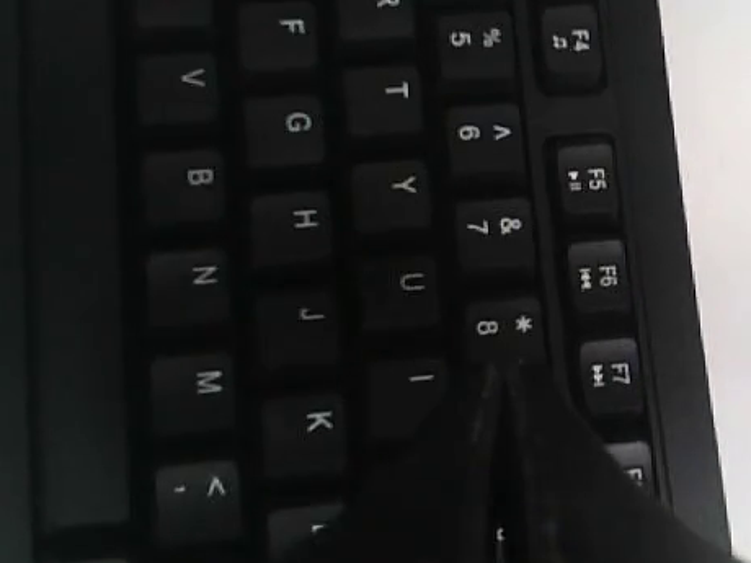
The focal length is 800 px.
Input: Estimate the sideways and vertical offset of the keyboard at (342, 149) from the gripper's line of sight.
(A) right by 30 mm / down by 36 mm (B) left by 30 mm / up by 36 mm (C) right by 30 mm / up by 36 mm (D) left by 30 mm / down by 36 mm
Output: (B)
